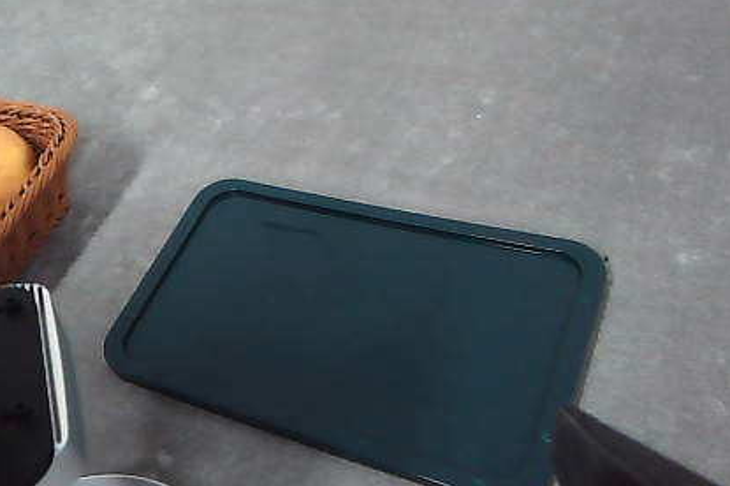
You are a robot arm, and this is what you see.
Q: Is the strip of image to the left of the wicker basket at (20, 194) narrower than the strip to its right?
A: yes
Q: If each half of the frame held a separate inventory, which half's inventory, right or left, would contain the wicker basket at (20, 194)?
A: left
